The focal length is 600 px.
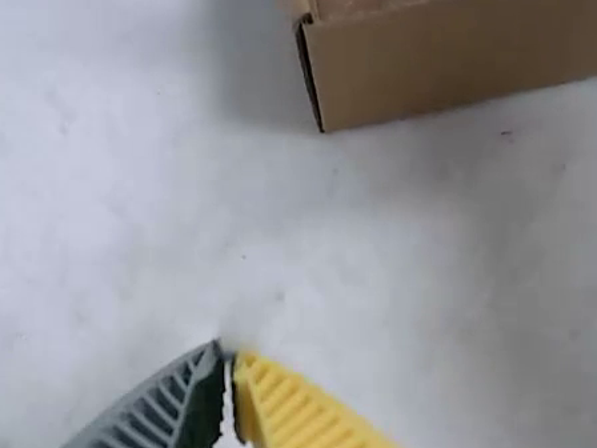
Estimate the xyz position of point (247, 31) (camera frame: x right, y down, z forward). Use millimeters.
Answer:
(-20, -74, 235)

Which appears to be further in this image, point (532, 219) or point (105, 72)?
point (105, 72)

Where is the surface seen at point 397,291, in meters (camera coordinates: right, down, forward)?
(0.029, 0.020, 0.180)

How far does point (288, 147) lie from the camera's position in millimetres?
210

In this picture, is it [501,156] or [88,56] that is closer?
[501,156]

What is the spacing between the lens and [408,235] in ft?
0.615

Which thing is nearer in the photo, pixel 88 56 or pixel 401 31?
pixel 401 31

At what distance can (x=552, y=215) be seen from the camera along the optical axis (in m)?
0.183

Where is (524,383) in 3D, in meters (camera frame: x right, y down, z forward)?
(0.060, 0.042, 0.163)

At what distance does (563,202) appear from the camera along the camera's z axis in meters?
0.184

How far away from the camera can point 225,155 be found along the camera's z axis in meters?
0.213

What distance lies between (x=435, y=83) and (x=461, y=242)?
0.055 meters

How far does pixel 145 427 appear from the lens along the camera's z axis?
0.101 m

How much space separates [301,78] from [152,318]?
10.1 cm

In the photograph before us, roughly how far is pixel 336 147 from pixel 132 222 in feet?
0.246

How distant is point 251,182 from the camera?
0.206 meters

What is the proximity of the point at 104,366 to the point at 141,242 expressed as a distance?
4.3 centimetres

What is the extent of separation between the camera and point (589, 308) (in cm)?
16.9

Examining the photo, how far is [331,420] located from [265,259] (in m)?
0.091

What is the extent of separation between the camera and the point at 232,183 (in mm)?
207

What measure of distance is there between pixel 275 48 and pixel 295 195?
6.3cm
